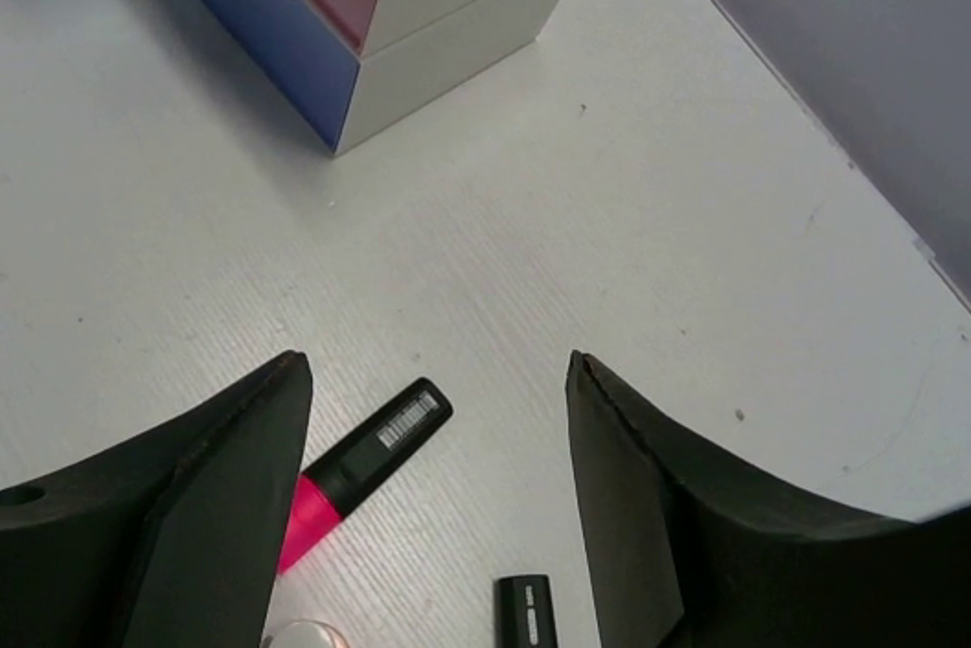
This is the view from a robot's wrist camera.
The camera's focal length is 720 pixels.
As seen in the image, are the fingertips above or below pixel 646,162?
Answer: below
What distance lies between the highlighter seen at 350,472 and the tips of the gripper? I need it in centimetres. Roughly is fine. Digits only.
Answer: 18
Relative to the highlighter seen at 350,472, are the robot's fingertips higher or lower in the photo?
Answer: higher
